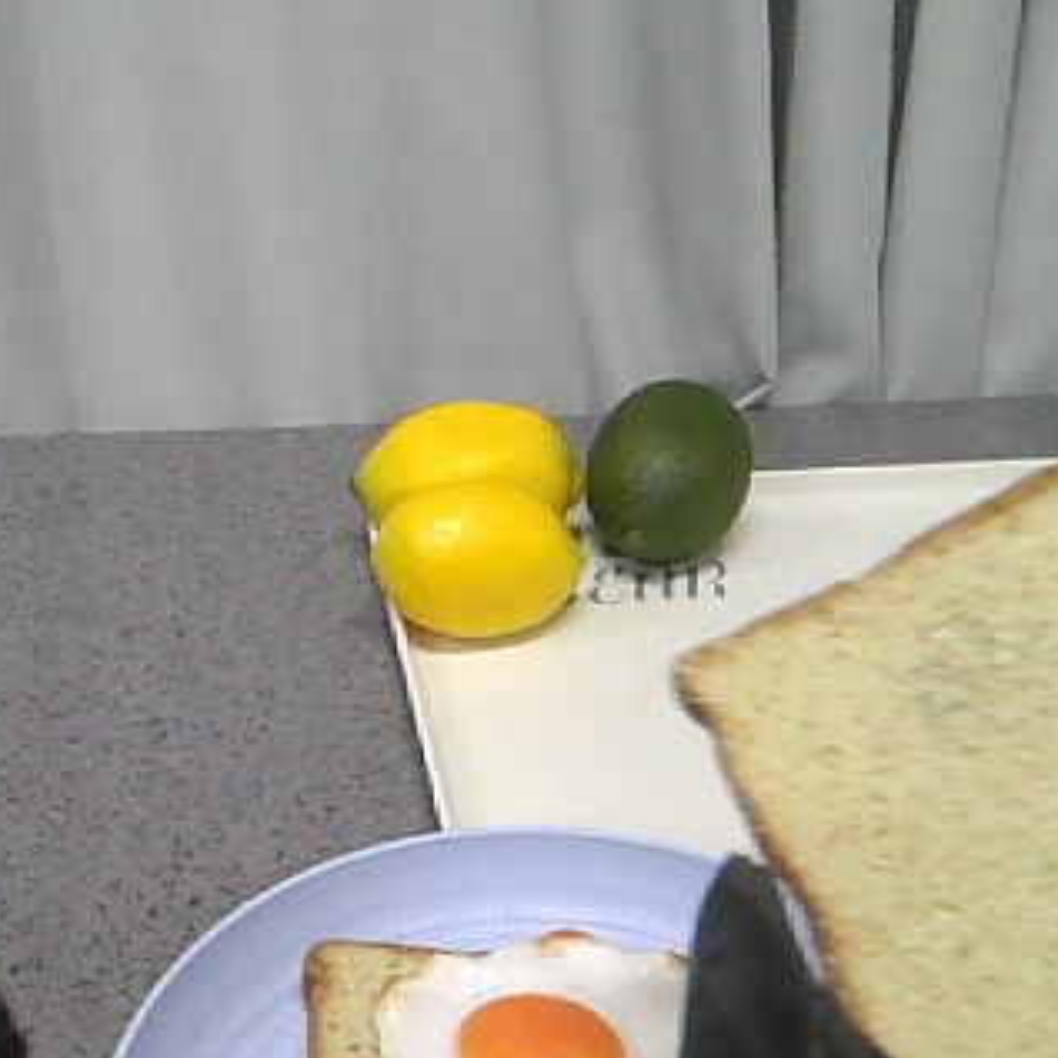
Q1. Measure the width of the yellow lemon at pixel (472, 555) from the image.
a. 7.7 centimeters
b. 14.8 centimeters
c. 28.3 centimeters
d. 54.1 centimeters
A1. a. 7.7 centimeters

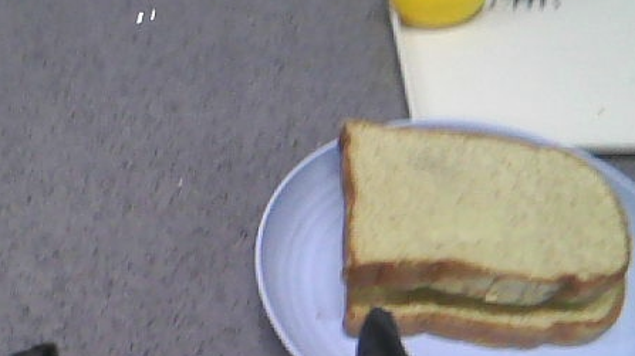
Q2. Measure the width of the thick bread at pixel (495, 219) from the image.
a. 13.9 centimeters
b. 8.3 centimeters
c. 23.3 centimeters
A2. a. 13.9 centimeters

